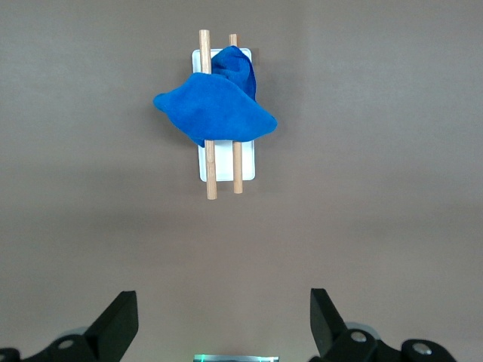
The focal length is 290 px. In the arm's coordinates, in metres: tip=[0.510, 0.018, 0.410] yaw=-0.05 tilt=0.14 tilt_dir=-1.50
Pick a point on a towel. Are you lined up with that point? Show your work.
Towel: pixel (213, 109)
Spot straight below the gripper: (233, 178)
Gap right in the image ≈ -0.023 m
Gap up in the image ≈ 0.107 m
Image right, in the arm's axes = (cos(yaw), sin(yaw)) = (cos(-0.05), sin(-0.05)) = (0.999, -0.050)
Image up, in the arm's axes = (-sin(yaw), cos(yaw)) = (0.050, 0.999)
Move = gap right · image right + gap up · image up = -0.023 · (0.999, -0.050) + 0.107 · (0.050, 0.999) = (-0.018, 0.108) m
New position = tip + move = (0.510, 0.018) + (-0.018, 0.108) = (0.492, 0.126) m
Length of the move = √((-0.018)² + 0.108²) = 0.109 m
Lined up (within 0.02 m)? 0.109 ≥ 0.02, so no
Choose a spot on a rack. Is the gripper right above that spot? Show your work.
Rack: pixel (210, 169)
Spot straight below the gripper: (233, 178)
Gap right in the image ≈ -0.033 m
Gap up in the image ≈ 0.021 m
Image right, in the arm's axes = (cos(yaw), sin(yaw)) = (cos(-0.05), sin(-0.05)) = (0.999, -0.050)
Image up, in the arm's axes = (-sin(yaw), cos(yaw)) = (0.050, 0.999)
Move = gap right · image right + gap up · image up = -0.033 · (0.999, -0.050) + 0.021 · (0.050, 0.999) = (-0.032, 0.023) m
New position = tip + move = (0.510, 0.018) + (-0.032, 0.023) = (0.478, 0.041) m
Length of the move = √((-0.032)² + 0.023²) = 0.039 m
Lined up (within 0.02 m)? 0.039 ≥ 0.02, so no
